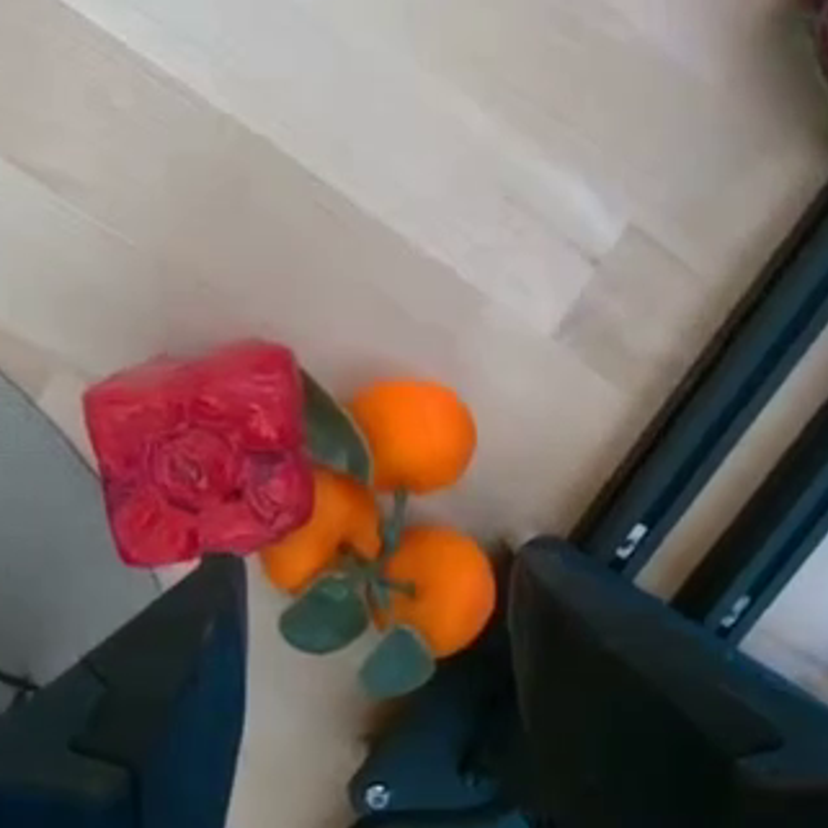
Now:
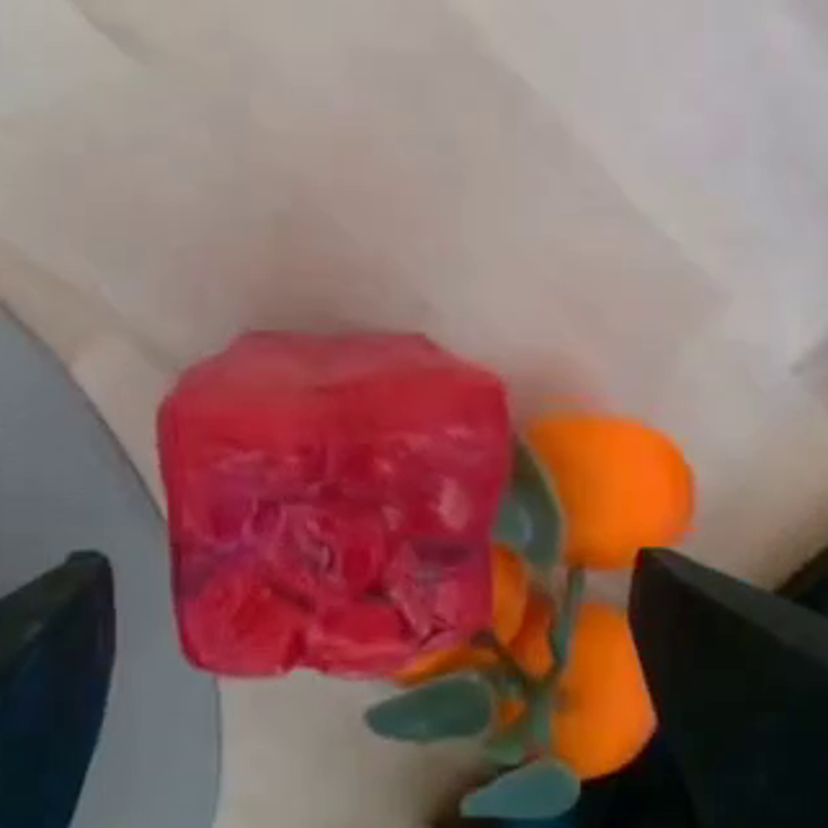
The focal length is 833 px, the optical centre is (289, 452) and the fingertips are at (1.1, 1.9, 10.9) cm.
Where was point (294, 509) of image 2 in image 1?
[172, 443]
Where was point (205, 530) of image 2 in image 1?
[119, 465]
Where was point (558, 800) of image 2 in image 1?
[420, 672]
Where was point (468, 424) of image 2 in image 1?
[269, 373]
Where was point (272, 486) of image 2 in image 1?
[154, 430]
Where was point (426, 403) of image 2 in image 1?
[244, 366]
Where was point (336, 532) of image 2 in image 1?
[199, 454]
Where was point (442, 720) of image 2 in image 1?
[337, 629]
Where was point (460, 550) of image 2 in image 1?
[278, 453]
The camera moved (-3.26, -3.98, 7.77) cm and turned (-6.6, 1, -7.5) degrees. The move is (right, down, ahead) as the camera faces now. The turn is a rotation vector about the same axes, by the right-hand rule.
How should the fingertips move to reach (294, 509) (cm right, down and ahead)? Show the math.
Same point in image 1: (172, 443)
Lens distortion: small
Without the rotation = (172, 443) rotated by (6.6, -1, 7.5) degrees = (165, 330)
Disparity in y = 330 - 509 = -179 px
Pixels from centre = 330 - 452 = -122 px
Depth = (focal length * move down - pixels from centre * move ahead) / disparity = (833 * (-3.98) - (-122) * 7.77) / (-179) = (-3315.34 - (-947.94)) / (-179) = -2367.4 / (-179) = 13.2 cm
Right of the camera = (x - centre x) * depth / focal length = (294 - 289) * 13.2 / 833 = 0.1 cm
Down from the camera = (y - centre y) * depth / focal length = (509 - 452) * 13.2 / 833 = 0.9 cm
Offset = (right, down, depth) - fingertips = (0.1, 0.9, 13.2) - (1.1, 1.9, 10.9) = (-1.0, -1.0, 2.3) cm
Between the fingers? no
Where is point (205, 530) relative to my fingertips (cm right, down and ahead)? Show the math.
Same point in image 1: (119, 465)
Lens distortion: small
Without the rotation = (119, 465) rotated by (6.6, -1, 7.5) degrees = (109, 345)
Disparity in y = 345 - 530 = -185 px
Pixels from centre = 345 - 452 = -107 px
Depth = (focal length * move down - pixels from centre * move ahead) / disparity = (833 * (-3.98) - (-107) * 7.77) / (-185) = (-3315.34 - (-831.39)) / (-185) = -2483.95 / (-185) = 13.4 cm
Right of the camera = (x - centre x) * depth / focal length = (205 - 289) * 13.4 / 833 = -1.4 cm
Down from the camera = (y - centre y) * depth / focal length = (530 - 452) * 13.4 / 833 = 1.3 cm
Offset = (right, down, depth) - fingertips = (-1.4, 1.3, 13.4) - (1.1, 1.9, 10.9) = (-2.5, -0.6, 2.5) cm
Between the fingers? no
